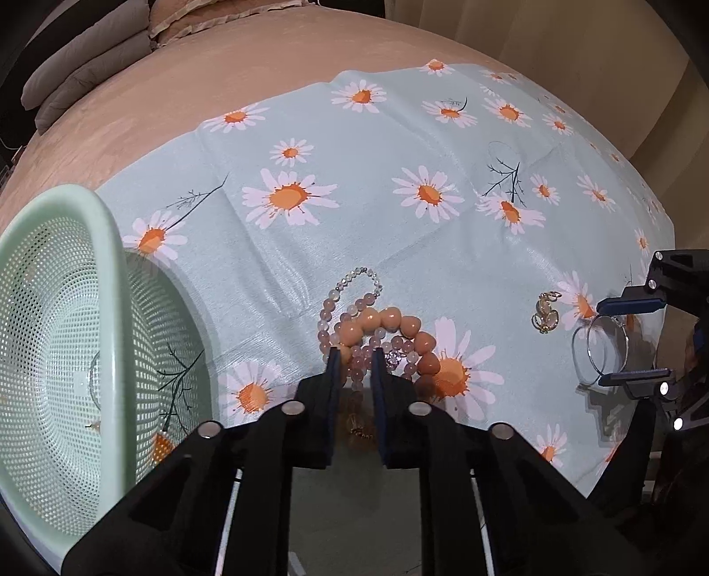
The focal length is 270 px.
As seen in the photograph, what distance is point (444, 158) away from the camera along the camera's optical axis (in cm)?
20.6

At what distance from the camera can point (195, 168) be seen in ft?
0.608

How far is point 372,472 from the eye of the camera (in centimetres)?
11.2

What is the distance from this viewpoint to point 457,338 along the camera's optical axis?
5.74 inches

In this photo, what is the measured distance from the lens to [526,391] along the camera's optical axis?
130mm

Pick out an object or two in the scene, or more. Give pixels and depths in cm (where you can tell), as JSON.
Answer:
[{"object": "green mesh basket", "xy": [106, 283]}, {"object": "daisy-print cloth", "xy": [399, 146], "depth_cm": 20.8}]

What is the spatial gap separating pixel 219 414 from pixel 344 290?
0.321ft

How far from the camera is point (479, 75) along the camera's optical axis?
29.8 centimetres

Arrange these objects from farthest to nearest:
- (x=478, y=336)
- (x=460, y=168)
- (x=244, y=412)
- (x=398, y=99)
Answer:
1. (x=398, y=99)
2. (x=460, y=168)
3. (x=478, y=336)
4. (x=244, y=412)

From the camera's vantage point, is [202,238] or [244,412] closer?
[244,412]

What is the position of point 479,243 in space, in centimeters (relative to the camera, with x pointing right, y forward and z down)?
(8.8, 17.5, -3.2)

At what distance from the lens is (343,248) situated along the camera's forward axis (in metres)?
0.165

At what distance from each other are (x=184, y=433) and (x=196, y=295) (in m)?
0.081

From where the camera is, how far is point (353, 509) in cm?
10.3

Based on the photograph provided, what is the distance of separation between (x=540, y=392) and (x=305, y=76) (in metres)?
0.397

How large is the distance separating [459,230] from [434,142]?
0.316 feet

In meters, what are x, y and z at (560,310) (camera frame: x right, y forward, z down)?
(0.149, 0.154, 0.015)

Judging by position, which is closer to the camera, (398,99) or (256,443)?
(256,443)
